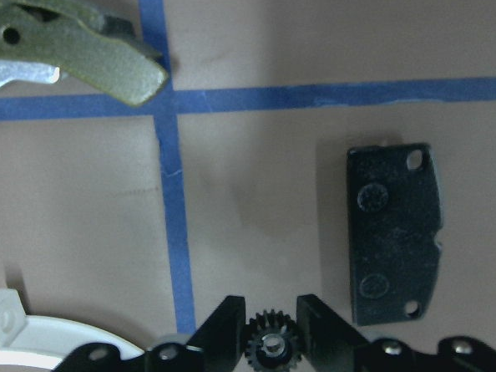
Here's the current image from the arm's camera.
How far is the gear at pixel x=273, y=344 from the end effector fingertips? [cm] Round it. 2
